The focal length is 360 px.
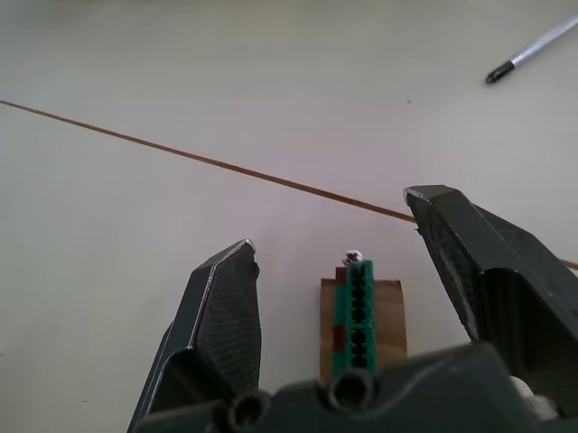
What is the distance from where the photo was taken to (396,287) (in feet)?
0.361

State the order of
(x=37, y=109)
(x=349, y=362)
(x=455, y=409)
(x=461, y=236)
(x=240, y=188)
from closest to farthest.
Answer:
1. (x=455, y=409)
2. (x=461, y=236)
3. (x=349, y=362)
4. (x=240, y=188)
5. (x=37, y=109)

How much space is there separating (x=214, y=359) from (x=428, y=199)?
0.058 m

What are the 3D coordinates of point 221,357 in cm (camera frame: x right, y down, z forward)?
(-1.4, 2.9, 7.0)

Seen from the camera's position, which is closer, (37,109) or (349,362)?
(349,362)

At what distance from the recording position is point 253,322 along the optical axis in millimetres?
96

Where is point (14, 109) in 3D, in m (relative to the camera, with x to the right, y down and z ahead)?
(-0.195, -0.074, 0.243)

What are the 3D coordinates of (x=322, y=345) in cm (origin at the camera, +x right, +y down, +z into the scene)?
(0.9, 3.8, 10.3)

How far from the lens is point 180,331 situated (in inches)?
2.63

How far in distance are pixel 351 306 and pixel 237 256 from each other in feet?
0.119

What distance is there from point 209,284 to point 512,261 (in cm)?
5.8

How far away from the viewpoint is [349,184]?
0.148m

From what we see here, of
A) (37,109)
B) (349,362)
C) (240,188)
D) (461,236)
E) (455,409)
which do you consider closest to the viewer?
(455,409)

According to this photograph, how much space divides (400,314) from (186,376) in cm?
6.6

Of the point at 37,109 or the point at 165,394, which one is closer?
the point at 165,394

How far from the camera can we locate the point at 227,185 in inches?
6.08

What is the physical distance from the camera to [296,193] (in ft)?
0.480

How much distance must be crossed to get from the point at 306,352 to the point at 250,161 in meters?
0.087

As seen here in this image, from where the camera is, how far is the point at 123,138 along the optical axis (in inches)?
7.69

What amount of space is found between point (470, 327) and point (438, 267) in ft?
0.064

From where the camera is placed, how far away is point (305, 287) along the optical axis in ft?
0.388

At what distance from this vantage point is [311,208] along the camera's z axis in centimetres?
14.2

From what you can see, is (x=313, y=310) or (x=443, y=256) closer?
(x=443, y=256)
